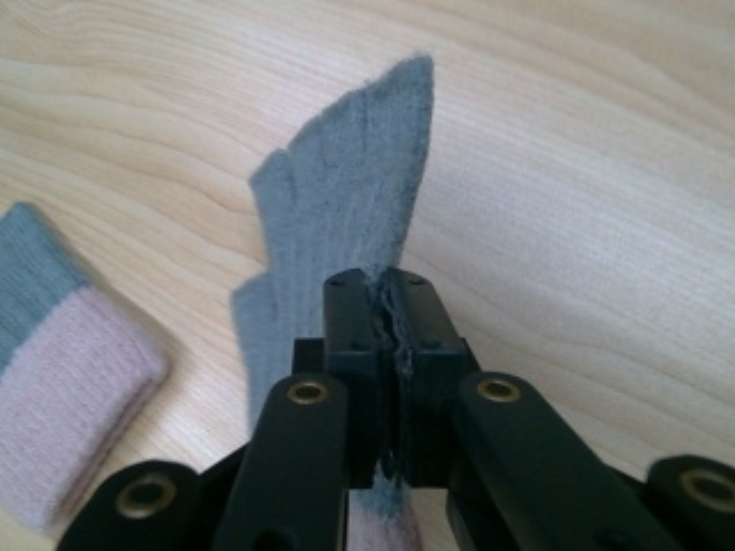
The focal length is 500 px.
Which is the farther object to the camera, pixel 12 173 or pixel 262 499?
pixel 12 173

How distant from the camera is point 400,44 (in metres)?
0.21

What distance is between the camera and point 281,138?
210 millimetres

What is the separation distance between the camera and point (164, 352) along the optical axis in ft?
0.61

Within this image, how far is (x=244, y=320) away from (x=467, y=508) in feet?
0.43

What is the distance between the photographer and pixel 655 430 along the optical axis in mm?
164

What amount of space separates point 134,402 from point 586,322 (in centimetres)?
16.5

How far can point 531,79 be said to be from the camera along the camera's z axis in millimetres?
200

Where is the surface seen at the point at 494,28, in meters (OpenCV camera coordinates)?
(0.052, -0.101, 0.208)

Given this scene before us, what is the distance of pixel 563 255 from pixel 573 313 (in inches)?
0.81

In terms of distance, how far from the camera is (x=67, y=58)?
0.24 meters

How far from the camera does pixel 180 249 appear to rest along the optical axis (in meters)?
0.20

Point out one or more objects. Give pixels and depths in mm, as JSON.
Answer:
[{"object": "bench", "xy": [625, 207], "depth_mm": 183}]

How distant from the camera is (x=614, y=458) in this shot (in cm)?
16.5

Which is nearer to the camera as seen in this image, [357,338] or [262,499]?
[262,499]

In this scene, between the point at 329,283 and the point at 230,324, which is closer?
the point at 329,283

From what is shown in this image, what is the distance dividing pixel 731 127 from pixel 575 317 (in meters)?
0.09

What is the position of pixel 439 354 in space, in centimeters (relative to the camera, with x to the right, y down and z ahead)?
(1.1, 1.2, 7.8)
